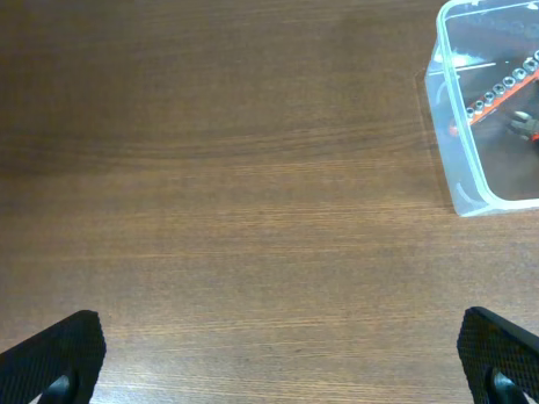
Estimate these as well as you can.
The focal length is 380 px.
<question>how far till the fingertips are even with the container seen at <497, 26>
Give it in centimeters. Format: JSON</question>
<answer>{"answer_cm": 31.0}</answer>
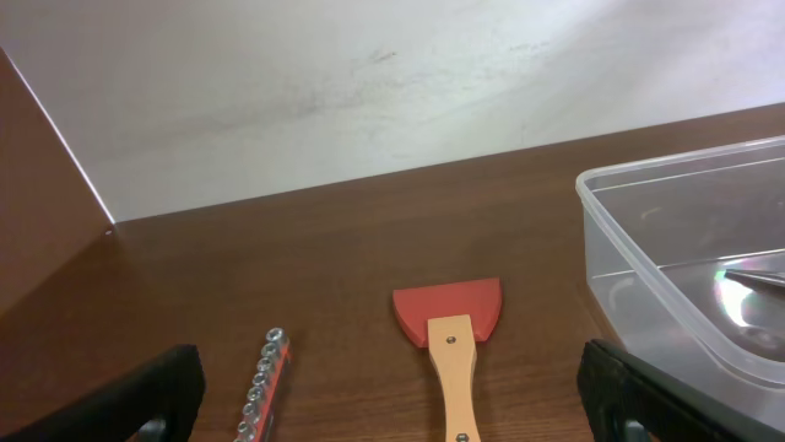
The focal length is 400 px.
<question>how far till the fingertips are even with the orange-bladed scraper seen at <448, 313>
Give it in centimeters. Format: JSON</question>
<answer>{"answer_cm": 19.2}</answer>
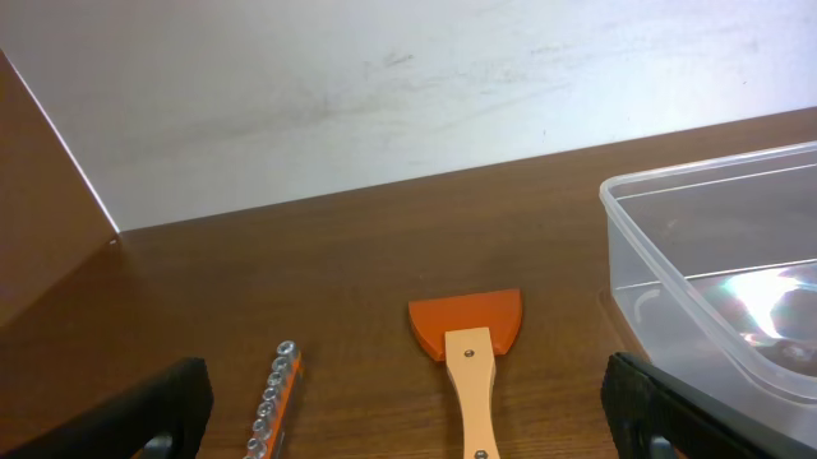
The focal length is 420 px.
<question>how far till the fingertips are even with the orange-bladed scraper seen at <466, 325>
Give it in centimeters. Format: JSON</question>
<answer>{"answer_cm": 19.2}</answer>
